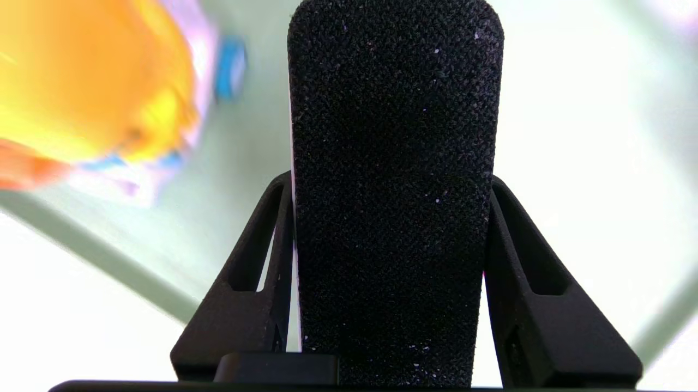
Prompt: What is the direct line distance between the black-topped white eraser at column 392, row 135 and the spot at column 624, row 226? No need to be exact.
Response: 0.18 m

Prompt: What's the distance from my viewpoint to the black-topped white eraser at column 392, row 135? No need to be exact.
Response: 0.09 m

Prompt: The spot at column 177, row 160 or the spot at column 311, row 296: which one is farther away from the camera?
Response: the spot at column 177, row 160

